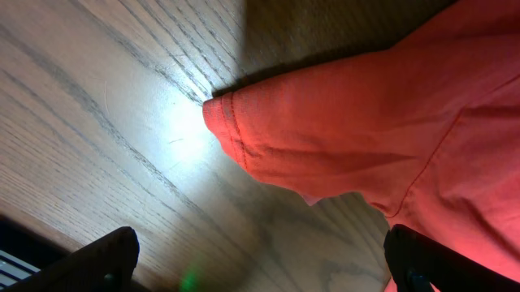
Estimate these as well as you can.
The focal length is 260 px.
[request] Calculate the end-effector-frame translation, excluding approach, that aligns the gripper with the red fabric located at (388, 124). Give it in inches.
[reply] 3.1 in right / 0.6 in up
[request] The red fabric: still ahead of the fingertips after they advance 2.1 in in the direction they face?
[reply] yes
